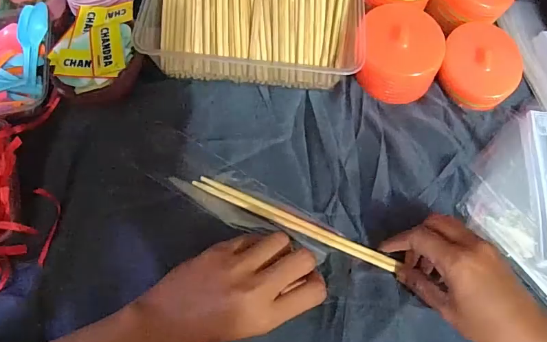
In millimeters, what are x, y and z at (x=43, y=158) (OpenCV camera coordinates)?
(-221, -16, 365)

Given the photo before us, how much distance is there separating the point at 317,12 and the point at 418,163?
0.165 meters

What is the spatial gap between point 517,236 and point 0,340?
475mm

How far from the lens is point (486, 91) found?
1.212ft

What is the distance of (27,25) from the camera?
35.4 cm

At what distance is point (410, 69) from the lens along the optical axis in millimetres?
361

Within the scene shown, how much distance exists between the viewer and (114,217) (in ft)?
1.118

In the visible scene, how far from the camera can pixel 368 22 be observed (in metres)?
0.356

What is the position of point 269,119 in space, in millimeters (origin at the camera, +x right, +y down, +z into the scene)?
(-4, -47, 382)

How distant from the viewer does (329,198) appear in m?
0.357

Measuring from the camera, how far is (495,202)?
0.349m

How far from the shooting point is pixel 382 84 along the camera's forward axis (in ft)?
1.215

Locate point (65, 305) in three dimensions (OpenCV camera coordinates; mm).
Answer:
(-181, 112, 322)

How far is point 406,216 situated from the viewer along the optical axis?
0.355 metres
